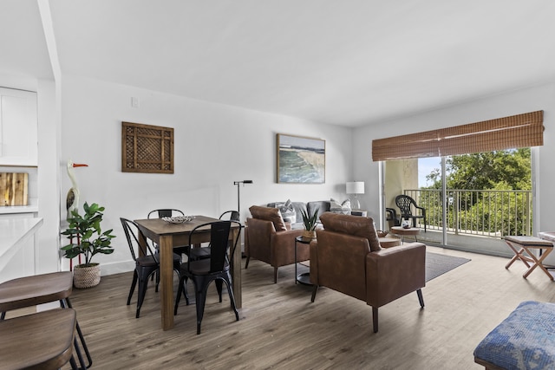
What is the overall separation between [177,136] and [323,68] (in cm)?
241

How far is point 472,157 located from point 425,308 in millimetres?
4177

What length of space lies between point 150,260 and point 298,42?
258 cm

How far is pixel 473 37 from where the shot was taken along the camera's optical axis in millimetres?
2699

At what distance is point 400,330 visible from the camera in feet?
7.41

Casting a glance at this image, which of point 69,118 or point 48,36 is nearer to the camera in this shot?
point 48,36

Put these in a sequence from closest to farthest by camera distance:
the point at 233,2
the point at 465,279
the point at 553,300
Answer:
the point at 233,2, the point at 553,300, the point at 465,279

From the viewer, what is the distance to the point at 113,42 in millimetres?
2779

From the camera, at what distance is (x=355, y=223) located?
2.40 meters

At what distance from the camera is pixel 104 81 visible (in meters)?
3.76

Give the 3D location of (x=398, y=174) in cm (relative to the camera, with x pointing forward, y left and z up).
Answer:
(660, -287, 25)

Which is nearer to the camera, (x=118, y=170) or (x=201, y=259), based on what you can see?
(x=201, y=259)

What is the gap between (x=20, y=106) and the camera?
3168 millimetres

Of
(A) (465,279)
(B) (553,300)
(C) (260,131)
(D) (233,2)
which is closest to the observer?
(D) (233,2)

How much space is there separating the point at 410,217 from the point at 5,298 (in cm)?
618

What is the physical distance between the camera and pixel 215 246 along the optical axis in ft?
7.41

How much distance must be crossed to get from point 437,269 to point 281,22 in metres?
3.69

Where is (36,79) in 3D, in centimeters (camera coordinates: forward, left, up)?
(273, 236, 104)

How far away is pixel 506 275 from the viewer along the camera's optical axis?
11.7 feet

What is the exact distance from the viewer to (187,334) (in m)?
2.22

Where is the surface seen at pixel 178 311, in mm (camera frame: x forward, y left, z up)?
(2623, 937, -1195)

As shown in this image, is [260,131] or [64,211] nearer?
[64,211]

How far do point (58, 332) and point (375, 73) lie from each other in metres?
3.78
